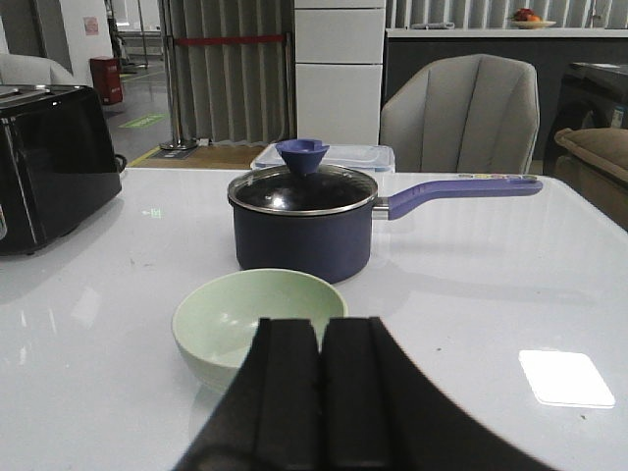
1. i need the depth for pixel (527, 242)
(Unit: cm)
63.0 cm.
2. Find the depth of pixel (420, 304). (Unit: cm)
49.4 cm from the camera.
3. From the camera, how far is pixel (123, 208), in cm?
Maybe 74.6 cm.
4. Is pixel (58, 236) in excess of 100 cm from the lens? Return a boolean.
False
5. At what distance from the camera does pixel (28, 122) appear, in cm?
Close to 56.7 cm.
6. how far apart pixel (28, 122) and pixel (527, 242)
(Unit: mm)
I get 628 mm.
